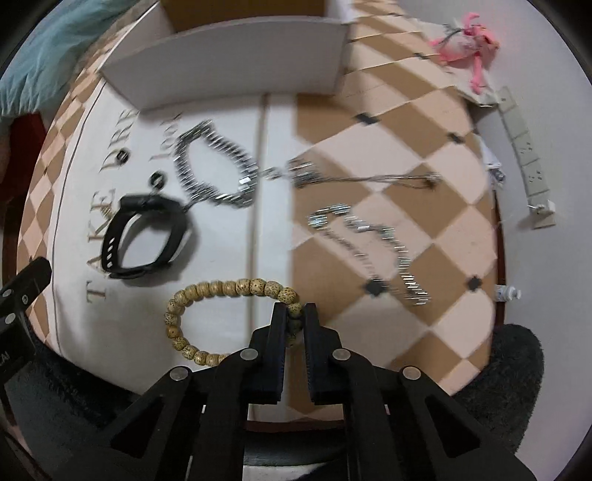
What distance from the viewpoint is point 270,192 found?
12.9cm

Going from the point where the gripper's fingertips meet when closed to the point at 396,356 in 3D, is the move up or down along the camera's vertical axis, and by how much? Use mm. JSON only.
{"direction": "down", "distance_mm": 28}

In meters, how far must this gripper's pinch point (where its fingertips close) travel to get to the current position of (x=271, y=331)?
0.036

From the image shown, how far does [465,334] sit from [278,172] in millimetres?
169

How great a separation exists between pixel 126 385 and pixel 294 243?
16.7 centimetres

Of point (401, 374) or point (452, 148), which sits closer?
point (401, 374)

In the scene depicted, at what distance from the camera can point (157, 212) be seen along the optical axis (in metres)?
0.124

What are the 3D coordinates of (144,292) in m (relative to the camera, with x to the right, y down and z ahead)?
(-0.097, 0.027, 0.123)

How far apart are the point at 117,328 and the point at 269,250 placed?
0.125m

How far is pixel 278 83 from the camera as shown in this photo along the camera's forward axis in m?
0.137

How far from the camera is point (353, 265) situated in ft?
0.411

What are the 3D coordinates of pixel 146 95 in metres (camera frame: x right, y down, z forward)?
(-0.126, -0.133, 0.128)

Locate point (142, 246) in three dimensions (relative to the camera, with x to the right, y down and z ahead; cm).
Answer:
(-9.9, -0.3, 12.5)

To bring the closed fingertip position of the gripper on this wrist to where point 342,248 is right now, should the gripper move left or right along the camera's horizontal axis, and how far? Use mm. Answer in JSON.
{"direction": "right", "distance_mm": 26}

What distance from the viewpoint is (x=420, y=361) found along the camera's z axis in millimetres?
120

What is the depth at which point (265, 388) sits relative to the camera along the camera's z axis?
66 millimetres

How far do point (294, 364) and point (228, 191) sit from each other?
0.108m

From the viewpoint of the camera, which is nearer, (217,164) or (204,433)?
(204,433)

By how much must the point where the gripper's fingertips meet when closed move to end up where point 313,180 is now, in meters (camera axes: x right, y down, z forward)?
(0.010, -0.079, 0.001)

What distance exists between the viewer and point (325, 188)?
12.9 cm

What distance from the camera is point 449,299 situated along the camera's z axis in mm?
123

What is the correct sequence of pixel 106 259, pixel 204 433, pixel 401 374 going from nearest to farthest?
pixel 204 433 < pixel 401 374 < pixel 106 259

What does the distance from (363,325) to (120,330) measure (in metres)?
0.163

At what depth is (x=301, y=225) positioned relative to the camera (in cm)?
12.7

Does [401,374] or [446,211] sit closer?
[401,374]

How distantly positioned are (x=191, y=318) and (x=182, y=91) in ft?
0.572

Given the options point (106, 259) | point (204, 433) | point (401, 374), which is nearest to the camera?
point (204, 433)
